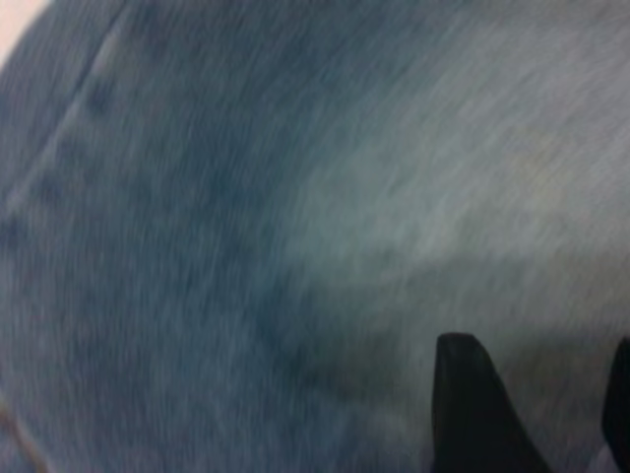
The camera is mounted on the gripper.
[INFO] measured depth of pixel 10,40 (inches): 6
